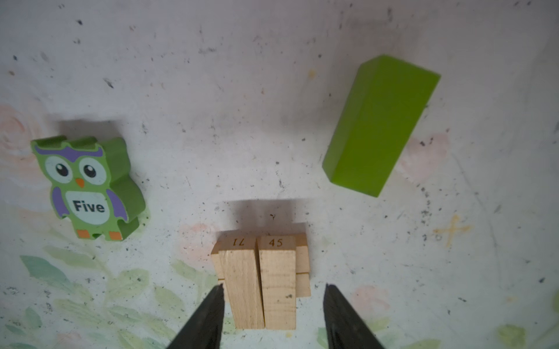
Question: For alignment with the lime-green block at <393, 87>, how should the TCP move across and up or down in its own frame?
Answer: 56 millimeters right; 84 millimeters up

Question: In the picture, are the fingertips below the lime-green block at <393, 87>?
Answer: yes

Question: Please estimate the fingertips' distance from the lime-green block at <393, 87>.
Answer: 108 millimeters

